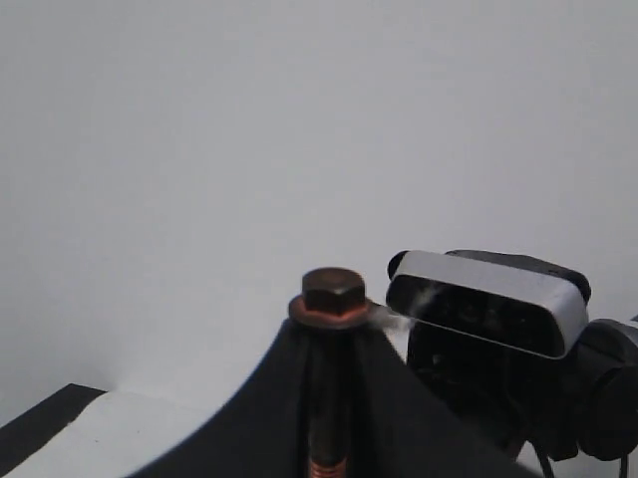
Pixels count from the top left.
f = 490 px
The segment joining the bolt at column 331, row 297 and the surface at column 233, row 91 has a length of 526 millimetres.
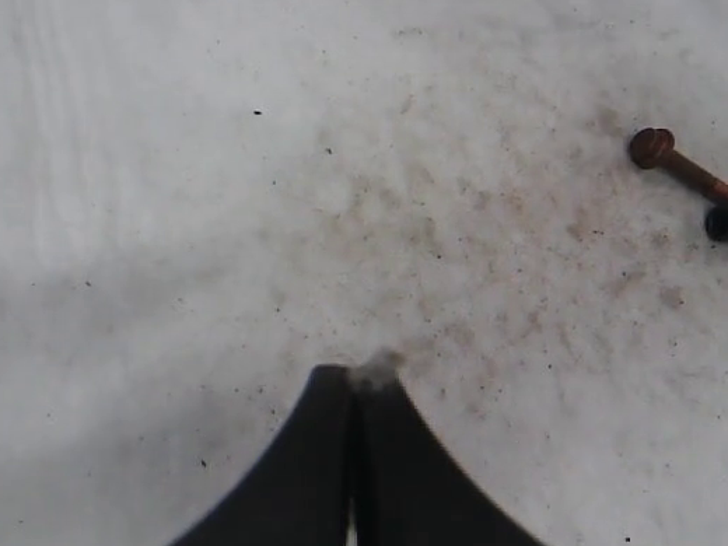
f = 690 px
The segment joining the surface at column 42, row 426 and the loose rusty bolt at column 678, row 167 has a length of 283 millimetres.
